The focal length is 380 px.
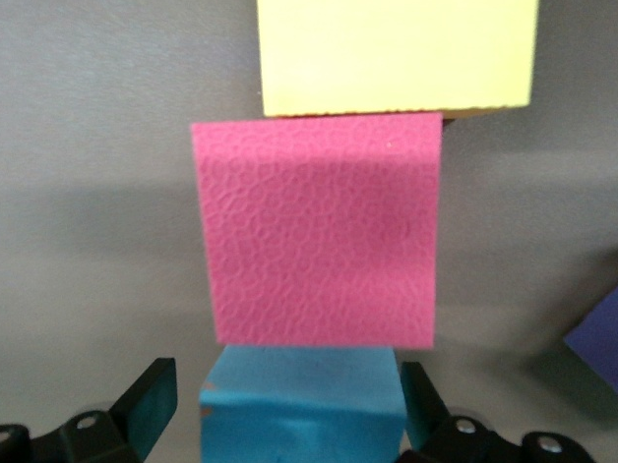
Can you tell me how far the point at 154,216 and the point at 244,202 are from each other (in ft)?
0.27

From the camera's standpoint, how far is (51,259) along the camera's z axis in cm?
17.2

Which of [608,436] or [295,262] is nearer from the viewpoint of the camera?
[295,262]

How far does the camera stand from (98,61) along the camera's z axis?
0.15 meters

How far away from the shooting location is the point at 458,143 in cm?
14.2

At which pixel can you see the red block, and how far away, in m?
[315,232], 0.094 m

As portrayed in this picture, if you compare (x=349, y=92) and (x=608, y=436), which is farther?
(x=608, y=436)

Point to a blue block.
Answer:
(300,409)

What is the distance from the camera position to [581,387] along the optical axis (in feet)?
0.52

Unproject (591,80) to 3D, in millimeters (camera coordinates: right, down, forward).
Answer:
(99, -53, 133)

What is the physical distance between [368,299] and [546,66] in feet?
0.35

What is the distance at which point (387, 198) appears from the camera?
0.09 meters

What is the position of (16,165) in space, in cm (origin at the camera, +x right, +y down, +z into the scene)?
(-12.5, -2.8, 16.4)

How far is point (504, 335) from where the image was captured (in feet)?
0.52

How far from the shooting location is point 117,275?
0.17m

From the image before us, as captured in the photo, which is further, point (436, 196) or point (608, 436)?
point (608, 436)

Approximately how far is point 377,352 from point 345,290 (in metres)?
0.04

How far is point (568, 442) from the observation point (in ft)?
0.31
